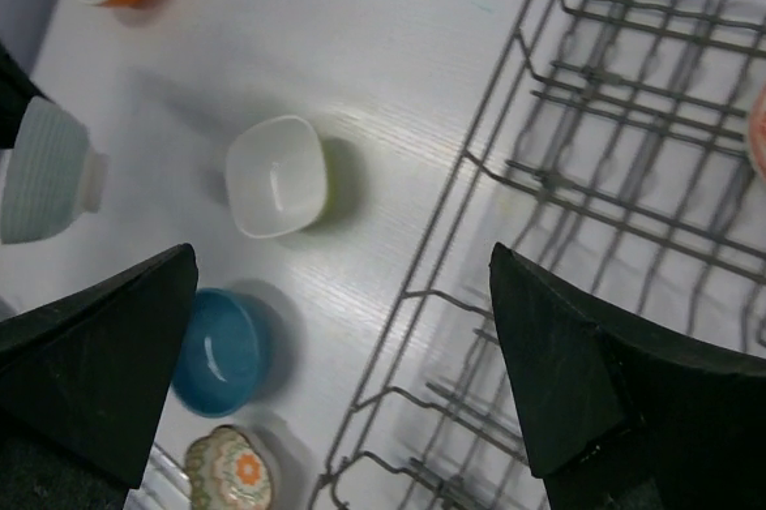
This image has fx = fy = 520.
Question: Does the white bowl at (277, 183) lie on the left-hand or right-hand side of the gripper? Reply in plain English.
Answer: Left, judging by the image.

Question: How much further along its pointing direction must the tool tip go to reach the level of the white bowl at (277, 183)? Reply in plain English.
Answer: The white bowl at (277, 183) is 248mm ahead.

Question: How far ahead of the fingertips, along the approach axis, is the dish rack at (602, 163)? Reply in plain English.
Answer: That'd be 177mm.

Question: Compute the lateral displacement of the blue bowl at (222, 369) from the center of the fingertips. Reply in plain English.
Answer: Best guess: 128mm to the left.

Question: Can you confirm the dish rack at (602, 163) lies to the right of the end effector? Write 1 for yes and 0 for no.
Answer: 1

Question: How far is the blue bowl at (222, 369) beyond where the jaws currently end, along the gripper axis? Reply in plain English.
Answer: Looks like 107mm.

